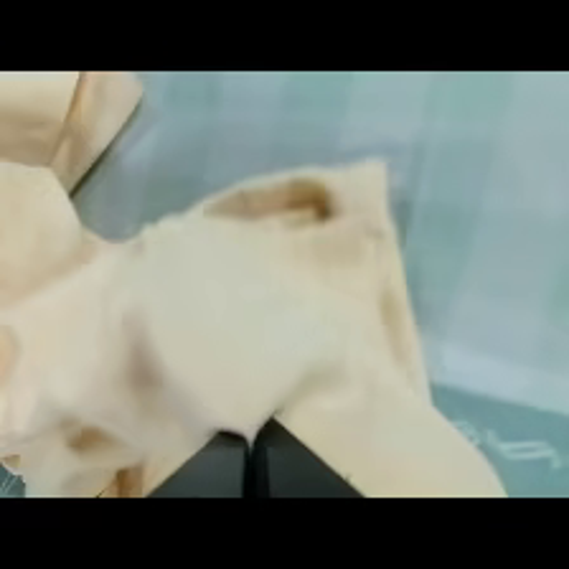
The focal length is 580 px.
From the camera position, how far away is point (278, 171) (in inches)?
12.16

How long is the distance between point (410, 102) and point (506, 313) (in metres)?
0.111

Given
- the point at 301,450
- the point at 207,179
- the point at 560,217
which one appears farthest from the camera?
the point at 207,179

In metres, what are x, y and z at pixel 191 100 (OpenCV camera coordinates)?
(-0.031, -0.123, 0.331)

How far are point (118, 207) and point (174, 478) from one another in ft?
0.833

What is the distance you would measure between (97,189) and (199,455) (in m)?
0.261

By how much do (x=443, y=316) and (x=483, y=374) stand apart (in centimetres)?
3.1

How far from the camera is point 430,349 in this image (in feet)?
0.872

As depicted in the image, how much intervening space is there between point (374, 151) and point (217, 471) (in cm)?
19.8

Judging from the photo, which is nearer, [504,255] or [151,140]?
[504,255]

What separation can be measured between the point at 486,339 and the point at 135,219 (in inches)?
8.30

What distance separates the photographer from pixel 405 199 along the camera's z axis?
27.5 cm

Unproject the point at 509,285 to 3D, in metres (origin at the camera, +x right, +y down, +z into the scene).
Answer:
(0.111, -0.013, 0.247)

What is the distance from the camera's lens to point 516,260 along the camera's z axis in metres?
0.245

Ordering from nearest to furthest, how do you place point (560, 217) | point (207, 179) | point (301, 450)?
point (301, 450), point (560, 217), point (207, 179)

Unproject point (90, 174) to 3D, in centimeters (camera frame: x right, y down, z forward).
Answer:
(-10.2, -9.2, 37.7)

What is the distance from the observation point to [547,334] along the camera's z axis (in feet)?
0.790

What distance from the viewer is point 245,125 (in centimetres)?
31.4

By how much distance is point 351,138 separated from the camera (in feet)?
0.948

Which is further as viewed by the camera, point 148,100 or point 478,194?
point 148,100

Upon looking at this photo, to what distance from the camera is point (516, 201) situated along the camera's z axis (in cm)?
24.8

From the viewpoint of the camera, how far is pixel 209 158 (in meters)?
0.330
